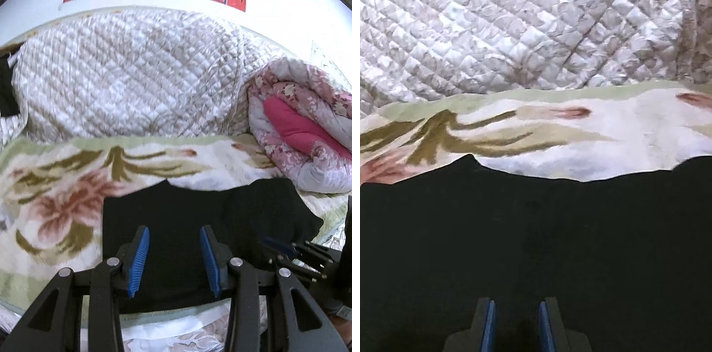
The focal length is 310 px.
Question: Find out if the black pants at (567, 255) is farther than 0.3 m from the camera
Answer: No

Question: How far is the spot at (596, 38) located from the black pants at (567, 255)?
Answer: 0.413 m

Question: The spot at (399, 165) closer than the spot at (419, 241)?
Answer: No

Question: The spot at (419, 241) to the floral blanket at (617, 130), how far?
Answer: 0.248 m

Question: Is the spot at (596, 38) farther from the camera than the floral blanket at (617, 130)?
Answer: Yes

